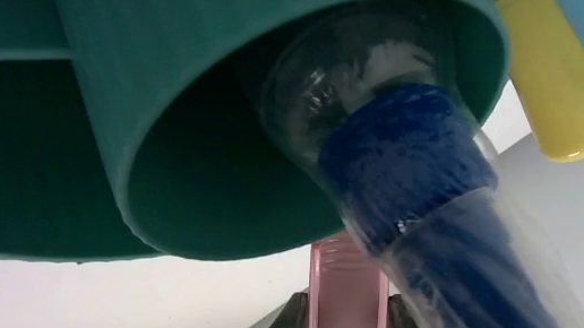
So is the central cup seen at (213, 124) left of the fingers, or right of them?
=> Pretty sure it's left.
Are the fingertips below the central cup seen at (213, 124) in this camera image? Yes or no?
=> Yes.
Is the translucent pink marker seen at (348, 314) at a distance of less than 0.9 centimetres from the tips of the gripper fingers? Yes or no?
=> no
